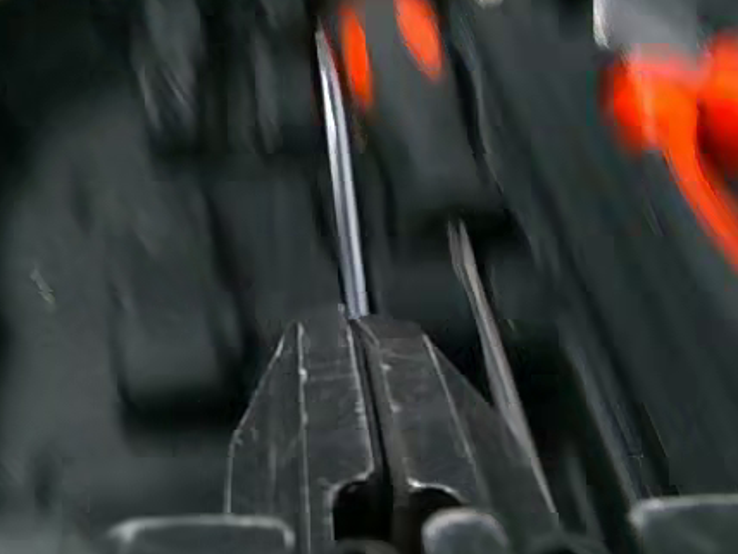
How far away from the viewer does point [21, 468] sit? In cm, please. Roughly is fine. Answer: 12
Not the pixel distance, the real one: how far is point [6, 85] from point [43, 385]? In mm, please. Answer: 95
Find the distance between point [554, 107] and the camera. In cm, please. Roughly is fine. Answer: 16
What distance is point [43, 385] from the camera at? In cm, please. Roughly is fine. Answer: 13
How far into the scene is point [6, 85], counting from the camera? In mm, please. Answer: 178
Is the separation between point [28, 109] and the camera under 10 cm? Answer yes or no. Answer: No
